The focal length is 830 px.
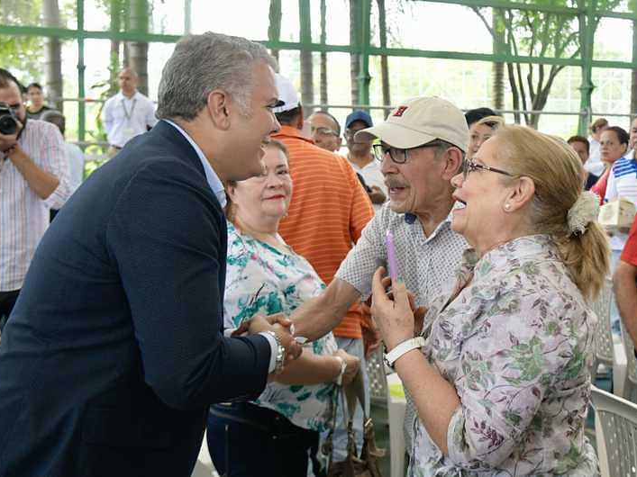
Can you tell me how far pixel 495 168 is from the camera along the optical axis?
184 cm

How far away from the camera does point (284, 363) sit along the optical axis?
189cm

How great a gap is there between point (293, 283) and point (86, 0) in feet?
31.0

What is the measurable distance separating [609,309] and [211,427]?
2.88 meters

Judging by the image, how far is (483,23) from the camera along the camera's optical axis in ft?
43.3

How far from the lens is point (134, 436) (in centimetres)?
172

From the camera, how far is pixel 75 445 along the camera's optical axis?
1.66 metres

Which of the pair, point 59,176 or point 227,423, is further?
point 59,176

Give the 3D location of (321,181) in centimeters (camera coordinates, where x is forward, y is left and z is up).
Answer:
(375, -1, 26)

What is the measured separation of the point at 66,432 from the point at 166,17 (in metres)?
10.5

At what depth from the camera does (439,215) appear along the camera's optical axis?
2525mm

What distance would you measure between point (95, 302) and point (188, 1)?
35.1 ft

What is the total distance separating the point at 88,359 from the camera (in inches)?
65.8

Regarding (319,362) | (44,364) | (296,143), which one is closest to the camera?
(44,364)

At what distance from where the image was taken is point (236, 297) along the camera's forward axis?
2475 millimetres

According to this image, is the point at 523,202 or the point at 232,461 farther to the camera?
the point at 232,461

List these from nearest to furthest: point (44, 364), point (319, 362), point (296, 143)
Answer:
point (44, 364), point (319, 362), point (296, 143)

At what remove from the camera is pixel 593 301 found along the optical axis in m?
1.88

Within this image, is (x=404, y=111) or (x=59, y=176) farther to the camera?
(x=59, y=176)

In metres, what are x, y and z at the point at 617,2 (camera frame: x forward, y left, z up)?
(14.20, -5.16, 4.08)

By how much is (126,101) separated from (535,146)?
8.87m

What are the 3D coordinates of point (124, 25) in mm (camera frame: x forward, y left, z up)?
(11163, 2602, 2863)

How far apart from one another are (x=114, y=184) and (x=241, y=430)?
117cm
